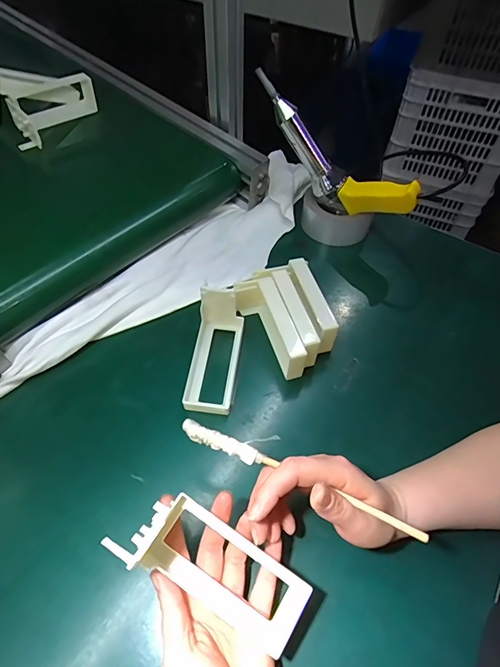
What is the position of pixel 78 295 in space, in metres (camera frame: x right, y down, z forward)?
(-0.211, -0.046, 0.484)

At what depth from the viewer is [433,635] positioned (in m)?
0.323

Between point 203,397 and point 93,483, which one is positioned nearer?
point 93,483

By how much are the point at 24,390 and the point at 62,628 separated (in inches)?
9.23

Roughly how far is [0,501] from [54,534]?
2.71 inches

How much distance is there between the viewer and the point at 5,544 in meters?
0.360

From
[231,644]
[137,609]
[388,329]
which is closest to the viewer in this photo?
[231,644]

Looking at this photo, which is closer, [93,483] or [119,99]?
[93,483]

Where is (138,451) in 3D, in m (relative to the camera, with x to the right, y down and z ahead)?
(-0.116, 0.124, 0.410)

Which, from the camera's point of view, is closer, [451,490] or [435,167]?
[451,490]

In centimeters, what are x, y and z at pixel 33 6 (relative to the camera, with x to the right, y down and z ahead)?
(-90.2, -136.6, 163.8)

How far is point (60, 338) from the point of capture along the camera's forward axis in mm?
460

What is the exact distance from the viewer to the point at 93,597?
331 millimetres

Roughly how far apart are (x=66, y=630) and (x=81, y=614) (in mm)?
14

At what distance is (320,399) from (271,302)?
0.128 metres

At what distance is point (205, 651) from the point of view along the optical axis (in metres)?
0.256

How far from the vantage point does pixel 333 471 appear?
29.5 centimetres

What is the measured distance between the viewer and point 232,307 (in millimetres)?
467

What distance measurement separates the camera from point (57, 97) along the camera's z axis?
1.986 feet

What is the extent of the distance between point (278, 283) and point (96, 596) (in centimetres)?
36.4

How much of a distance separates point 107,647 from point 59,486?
5.80 inches

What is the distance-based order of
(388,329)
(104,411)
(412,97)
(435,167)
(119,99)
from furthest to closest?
(435,167) → (412,97) → (119,99) → (388,329) → (104,411)

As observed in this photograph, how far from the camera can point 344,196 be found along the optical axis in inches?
22.29
